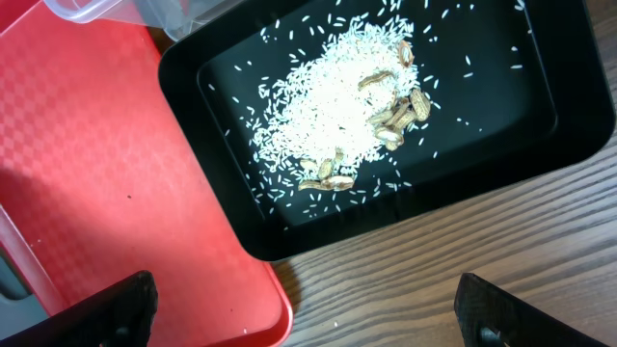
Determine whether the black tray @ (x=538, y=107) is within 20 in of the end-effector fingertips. yes
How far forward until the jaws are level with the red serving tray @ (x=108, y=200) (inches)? Close to 8.3 in.
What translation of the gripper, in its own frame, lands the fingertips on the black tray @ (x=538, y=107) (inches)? You'd move 6.7 in right, 0.8 in up and 6.1 in forward.
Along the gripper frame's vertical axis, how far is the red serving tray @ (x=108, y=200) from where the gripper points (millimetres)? Move the gripper 91 mm down.
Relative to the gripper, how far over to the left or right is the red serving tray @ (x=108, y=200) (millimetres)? Estimate: 209 mm left.
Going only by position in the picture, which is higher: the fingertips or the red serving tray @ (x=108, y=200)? The red serving tray @ (x=108, y=200) is higher in the picture.
